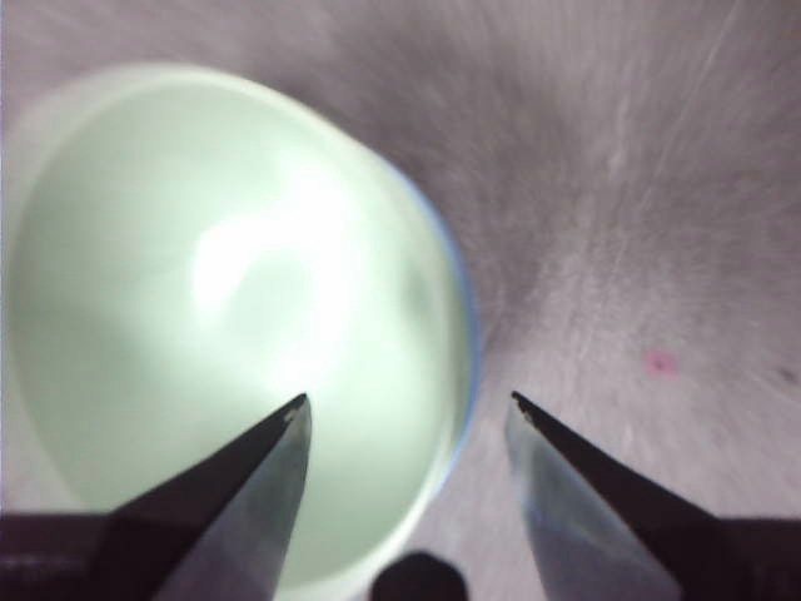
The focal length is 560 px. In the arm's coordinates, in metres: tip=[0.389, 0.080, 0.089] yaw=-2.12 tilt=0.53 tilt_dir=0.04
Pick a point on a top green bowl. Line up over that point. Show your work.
Top green bowl: pixel (213, 312)
Spot straight below the gripper: (443, 394)
Offset right in the image ≈ -0.096 m
Offset up in the image ≈ 0.025 m
Image right, in the arm's axes = (cos(yaw), sin(yaw)) = (cos(-2.12), sin(-2.12)) = (-0.522, -0.853)
Image up, in the arm's axes = (-sin(yaw), cos(yaw)) = (0.853, -0.522)
Move = offset right × image right + offset up × image up = -0.096 × (-0.522, -0.853) + 0.025 × (0.853, -0.522) = (0.071, 0.069) m
Goal = tip + move = (0.389, 0.080) + (0.071, 0.069) = (0.460, 0.149) m
Distance to move = √(0.071² + 0.069²) = 0.099 m
Lined up before moving (within 0.02 m)? 0.099 ≥ 0.02, so no
